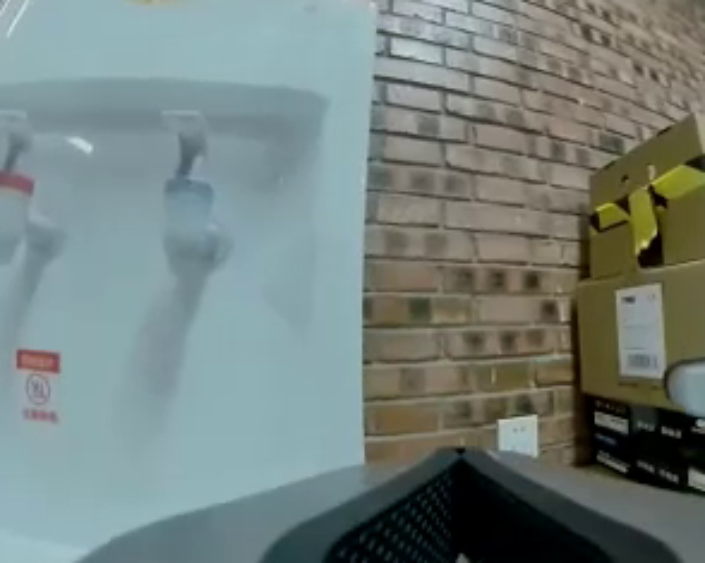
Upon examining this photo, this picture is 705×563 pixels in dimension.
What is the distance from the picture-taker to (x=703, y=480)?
32.4 centimetres

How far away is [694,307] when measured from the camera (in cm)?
35.7

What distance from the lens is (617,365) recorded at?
51.0cm

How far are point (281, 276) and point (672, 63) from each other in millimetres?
1433

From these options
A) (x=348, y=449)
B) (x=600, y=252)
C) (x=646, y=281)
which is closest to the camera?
(x=348, y=449)

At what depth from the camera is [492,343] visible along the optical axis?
62.8 cm

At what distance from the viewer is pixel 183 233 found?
0.182m

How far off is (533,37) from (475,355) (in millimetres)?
801

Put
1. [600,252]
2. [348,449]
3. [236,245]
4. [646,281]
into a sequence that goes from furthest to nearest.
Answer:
[600,252]
[646,281]
[236,245]
[348,449]

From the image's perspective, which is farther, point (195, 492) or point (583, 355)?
point (583, 355)

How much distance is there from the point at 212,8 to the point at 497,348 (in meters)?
0.635

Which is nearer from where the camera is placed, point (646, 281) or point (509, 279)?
point (646, 281)

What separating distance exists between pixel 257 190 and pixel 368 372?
0.438 meters

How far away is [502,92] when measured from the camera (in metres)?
0.693

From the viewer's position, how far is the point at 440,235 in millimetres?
643

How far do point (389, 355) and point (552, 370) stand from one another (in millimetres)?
333

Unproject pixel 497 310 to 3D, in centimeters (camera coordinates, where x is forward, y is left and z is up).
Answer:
(63.6, -26.8, -5.6)

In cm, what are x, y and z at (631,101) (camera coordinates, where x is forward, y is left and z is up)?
(73.8, -74.8, 51.6)

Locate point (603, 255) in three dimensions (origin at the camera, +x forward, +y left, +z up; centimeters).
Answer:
(57.5, -47.1, 5.0)

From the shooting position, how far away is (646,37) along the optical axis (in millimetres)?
786

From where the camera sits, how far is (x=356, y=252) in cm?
20.7

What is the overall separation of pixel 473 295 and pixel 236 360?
0.508 meters

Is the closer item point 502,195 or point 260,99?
point 260,99
